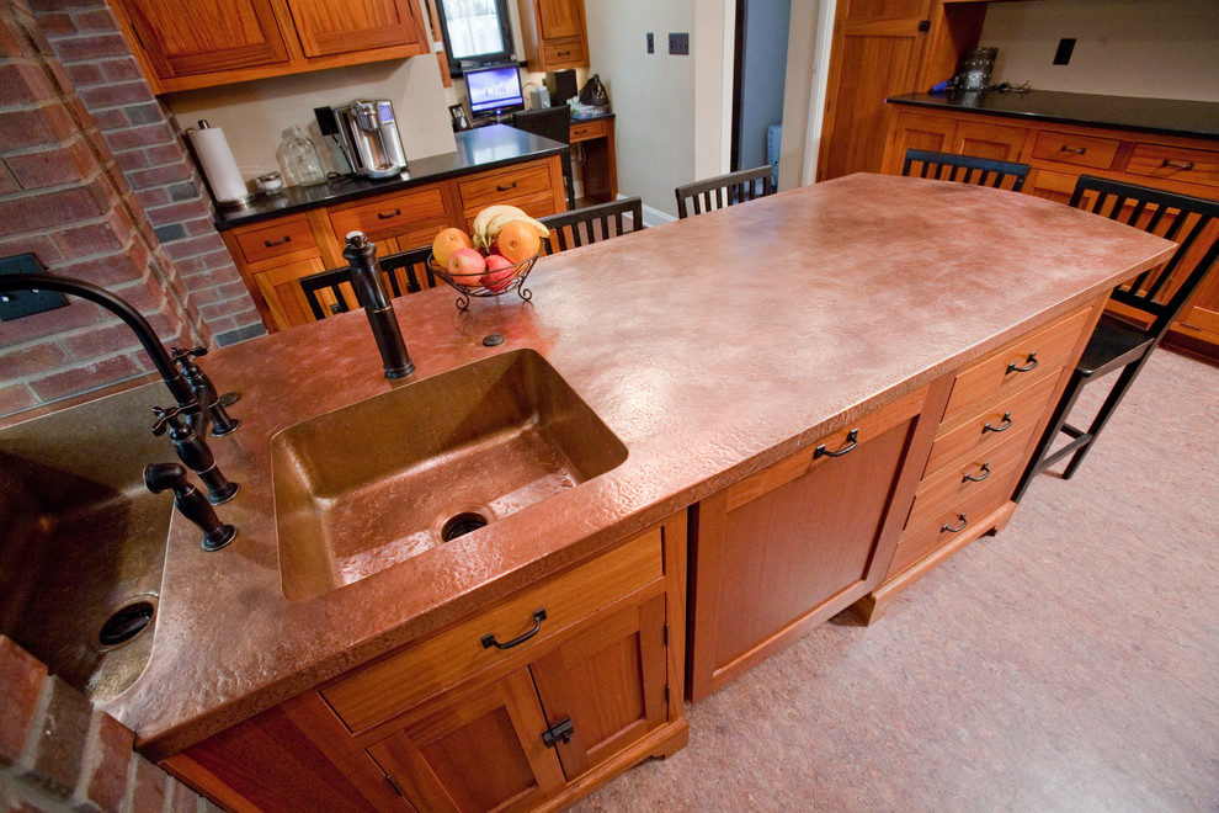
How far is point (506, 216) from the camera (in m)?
1.305
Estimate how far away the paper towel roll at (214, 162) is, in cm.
243.0
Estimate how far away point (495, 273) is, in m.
1.271
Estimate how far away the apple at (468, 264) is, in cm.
124.1
